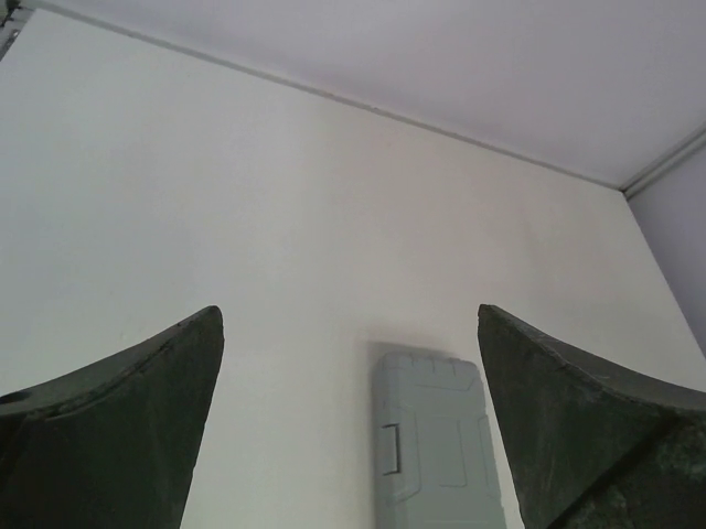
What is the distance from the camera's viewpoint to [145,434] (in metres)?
0.09

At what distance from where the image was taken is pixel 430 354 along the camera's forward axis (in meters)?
0.52

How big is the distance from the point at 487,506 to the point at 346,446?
14.0 cm

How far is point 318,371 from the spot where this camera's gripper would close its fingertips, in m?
0.32

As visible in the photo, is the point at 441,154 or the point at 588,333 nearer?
the point at 588,333

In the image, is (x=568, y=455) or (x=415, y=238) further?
(x=415, y=238)

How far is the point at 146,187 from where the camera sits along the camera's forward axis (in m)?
0.48

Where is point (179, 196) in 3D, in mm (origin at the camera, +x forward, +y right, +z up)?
(494, -204, 79)

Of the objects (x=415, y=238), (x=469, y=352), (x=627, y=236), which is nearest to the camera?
(x=469, y=352)

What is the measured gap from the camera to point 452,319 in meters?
0.56

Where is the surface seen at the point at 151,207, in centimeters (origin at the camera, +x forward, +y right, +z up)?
(47.3, -22.7, 6.4)

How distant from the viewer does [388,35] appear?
25.52 inches

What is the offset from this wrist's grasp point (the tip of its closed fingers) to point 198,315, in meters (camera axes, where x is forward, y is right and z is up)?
(-0.017, -0.047, 0.003)

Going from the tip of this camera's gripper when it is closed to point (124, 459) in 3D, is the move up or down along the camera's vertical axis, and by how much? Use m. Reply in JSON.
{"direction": "down", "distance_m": 0.021}

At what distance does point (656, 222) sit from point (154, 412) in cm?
107.4

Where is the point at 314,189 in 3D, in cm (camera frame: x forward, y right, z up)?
(58.2, -5.6, 10.3)

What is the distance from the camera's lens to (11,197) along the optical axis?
41.9cm

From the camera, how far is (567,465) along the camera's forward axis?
8.8cm

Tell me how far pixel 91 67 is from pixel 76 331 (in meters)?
0.36

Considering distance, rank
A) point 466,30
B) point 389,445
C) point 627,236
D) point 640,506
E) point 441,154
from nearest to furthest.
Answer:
point 640,506, point 389,445, point 466,30, point 441,154, point 627,236

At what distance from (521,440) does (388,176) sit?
571 millimetres

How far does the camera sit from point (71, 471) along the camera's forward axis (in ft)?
0.23

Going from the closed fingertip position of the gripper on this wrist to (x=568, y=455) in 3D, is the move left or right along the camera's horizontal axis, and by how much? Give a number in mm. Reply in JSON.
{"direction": "right", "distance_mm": 46}

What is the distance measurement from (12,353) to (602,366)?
432 millimetres

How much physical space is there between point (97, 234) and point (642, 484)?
0.48 meters

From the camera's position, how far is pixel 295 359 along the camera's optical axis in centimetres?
44.6

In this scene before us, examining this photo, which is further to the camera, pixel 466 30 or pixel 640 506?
pixel 466 30
